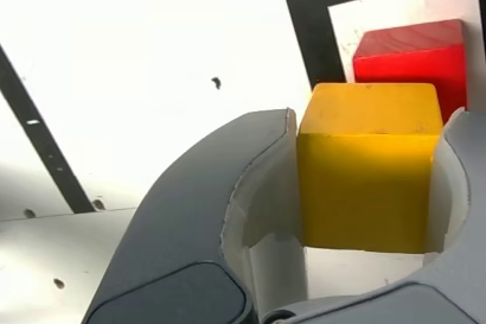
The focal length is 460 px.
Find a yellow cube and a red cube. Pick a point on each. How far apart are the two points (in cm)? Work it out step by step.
Yellow cube: at (366, 138), depth ≈ 11.7 cm
Red cube: at (420, 52), depth ≈ 16.5 cm
Offset across the image ≈ 4.2 cm
Depth offset = 16.5 − 11.7 = 4.8 cm
Total distance = √(offset across the image² + depth offset²) = √(4.2² + 4.8²) = 6.4 cm
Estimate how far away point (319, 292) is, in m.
0.29
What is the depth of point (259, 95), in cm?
23.5
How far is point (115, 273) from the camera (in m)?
0.08
